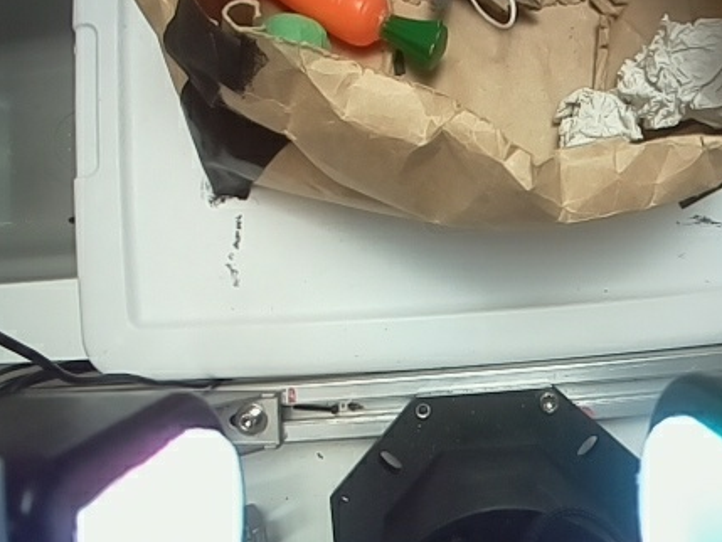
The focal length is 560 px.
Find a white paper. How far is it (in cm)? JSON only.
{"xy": [594, 118], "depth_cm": 27.1}
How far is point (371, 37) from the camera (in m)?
0.281
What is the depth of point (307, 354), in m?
0.282
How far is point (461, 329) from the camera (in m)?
0.283
